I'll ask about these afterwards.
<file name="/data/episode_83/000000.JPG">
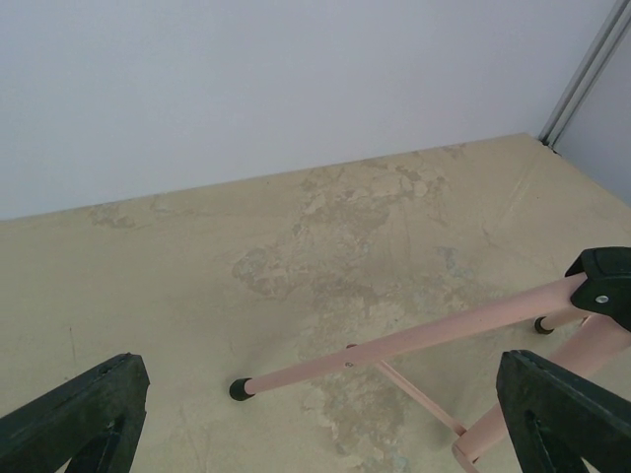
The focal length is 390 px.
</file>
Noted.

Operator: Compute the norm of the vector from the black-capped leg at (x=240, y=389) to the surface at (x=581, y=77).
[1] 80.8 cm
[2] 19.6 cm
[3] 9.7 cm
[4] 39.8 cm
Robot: [1]
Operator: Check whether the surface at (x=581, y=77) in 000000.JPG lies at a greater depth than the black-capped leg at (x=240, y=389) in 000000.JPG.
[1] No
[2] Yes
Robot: [2]
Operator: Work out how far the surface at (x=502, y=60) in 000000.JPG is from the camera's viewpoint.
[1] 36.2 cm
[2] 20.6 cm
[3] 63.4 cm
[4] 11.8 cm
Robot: [3]
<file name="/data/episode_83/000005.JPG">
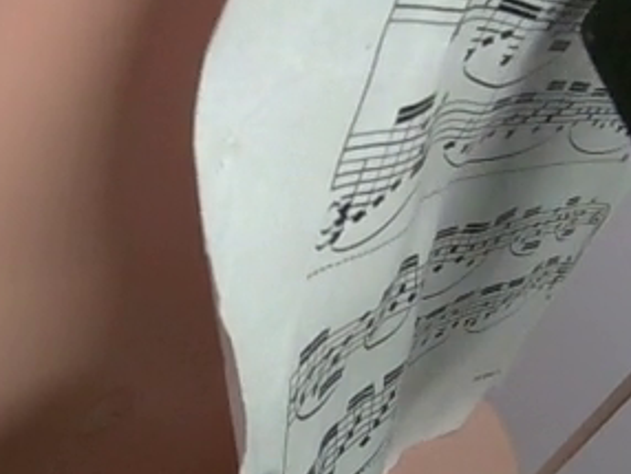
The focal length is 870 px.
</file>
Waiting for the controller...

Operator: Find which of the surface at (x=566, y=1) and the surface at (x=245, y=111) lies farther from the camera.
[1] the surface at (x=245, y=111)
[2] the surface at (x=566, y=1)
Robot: [2]
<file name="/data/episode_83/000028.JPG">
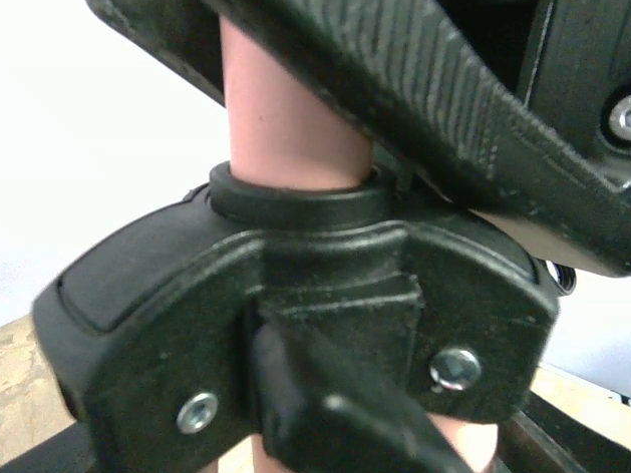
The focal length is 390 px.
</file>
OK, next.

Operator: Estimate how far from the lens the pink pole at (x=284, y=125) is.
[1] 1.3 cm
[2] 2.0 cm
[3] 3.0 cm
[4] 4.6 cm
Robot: [4]
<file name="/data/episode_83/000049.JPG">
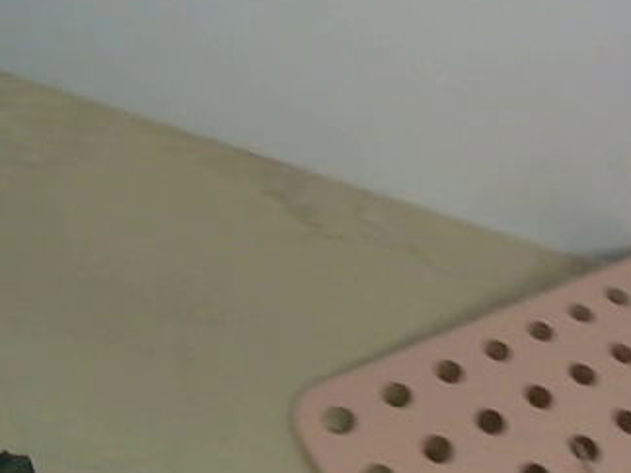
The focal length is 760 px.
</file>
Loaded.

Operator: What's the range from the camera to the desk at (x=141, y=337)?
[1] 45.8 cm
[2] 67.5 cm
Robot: [1]
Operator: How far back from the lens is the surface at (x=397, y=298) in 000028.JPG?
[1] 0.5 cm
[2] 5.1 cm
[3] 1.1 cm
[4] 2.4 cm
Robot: [2]
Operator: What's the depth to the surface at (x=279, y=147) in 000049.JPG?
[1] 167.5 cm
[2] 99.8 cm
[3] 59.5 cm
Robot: [3]
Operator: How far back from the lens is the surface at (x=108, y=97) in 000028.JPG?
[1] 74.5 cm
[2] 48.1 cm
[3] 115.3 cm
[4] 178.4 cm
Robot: [2]
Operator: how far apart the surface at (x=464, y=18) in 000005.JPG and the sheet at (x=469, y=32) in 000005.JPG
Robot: 0.3 cm
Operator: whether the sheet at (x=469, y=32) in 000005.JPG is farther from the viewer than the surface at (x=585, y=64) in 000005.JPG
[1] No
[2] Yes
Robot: [1]
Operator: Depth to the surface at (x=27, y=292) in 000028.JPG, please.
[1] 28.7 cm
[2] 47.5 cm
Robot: [2]
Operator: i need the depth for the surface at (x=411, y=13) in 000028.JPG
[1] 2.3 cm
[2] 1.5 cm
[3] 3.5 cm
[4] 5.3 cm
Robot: [3]
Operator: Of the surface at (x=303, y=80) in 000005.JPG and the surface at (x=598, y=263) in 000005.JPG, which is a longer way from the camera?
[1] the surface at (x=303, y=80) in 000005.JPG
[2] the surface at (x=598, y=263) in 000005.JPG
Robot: [2]
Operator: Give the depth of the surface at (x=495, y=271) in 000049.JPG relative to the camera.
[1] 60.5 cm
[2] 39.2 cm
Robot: [1]
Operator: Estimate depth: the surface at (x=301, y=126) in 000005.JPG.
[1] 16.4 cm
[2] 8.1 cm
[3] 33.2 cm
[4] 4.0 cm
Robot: [2]
